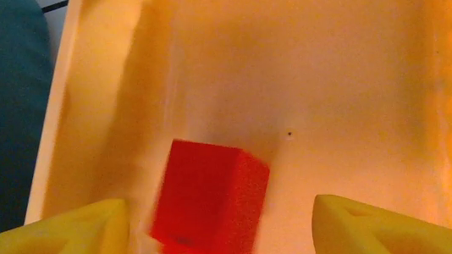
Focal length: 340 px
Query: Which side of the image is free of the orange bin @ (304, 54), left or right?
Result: left
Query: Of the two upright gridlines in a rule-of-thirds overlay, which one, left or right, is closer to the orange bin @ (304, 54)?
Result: right
